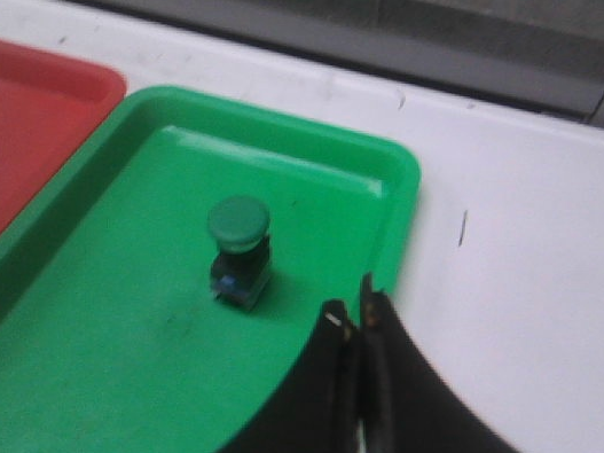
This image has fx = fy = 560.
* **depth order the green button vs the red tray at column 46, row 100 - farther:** the red tray
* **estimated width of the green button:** 3.6 centimetres
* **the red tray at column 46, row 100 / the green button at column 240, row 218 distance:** 28.4 centimetres
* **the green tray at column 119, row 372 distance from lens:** 34.5 centimetres
